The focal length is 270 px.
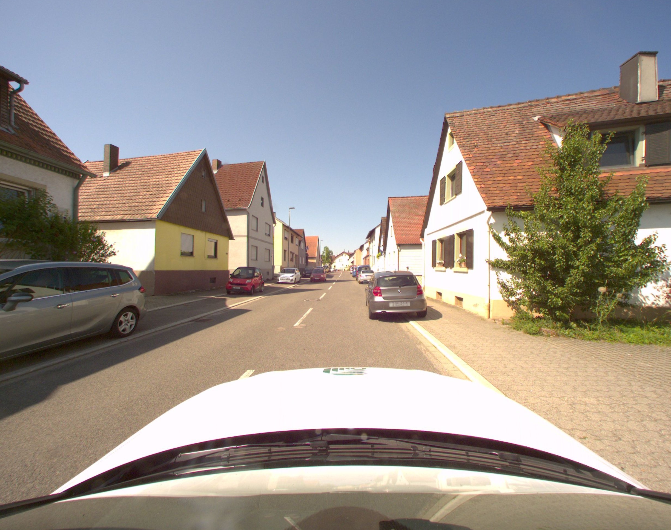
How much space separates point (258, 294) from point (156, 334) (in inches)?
341

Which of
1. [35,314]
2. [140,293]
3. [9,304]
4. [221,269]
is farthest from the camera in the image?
[221,269]

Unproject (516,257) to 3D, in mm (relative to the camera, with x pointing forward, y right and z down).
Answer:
(6730, 4645, -191)

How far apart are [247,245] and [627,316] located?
22.7 metres

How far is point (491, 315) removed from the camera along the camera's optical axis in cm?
743

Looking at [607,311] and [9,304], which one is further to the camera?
[607,311]

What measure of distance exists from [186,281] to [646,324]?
17.7 metres

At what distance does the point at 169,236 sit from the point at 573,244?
15.8 m

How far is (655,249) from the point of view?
6707mm

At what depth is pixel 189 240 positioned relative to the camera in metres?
15.2

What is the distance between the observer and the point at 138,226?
12741mm

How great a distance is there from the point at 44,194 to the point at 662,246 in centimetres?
1688

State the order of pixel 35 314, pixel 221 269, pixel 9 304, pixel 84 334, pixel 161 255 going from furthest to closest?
1. pixel 221 269
2. pixel 161 255
3. pixel 84 334
4. pixel 35 314
5. pixel 9 304

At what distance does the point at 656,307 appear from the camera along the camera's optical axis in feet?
20.6

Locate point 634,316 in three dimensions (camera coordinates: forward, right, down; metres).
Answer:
(6.41, 7.41, 1.25)

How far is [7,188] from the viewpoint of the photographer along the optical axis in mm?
7597

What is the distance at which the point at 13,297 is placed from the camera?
403 centimetres

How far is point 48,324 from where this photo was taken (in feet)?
14.4

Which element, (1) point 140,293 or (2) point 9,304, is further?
(1) point 140,293

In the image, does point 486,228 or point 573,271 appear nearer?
point 573,271

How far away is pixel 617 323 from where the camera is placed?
615cm

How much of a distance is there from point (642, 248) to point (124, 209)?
1896cm

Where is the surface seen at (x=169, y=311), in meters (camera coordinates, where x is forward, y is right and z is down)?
(9.20, -5.66, 1.59)
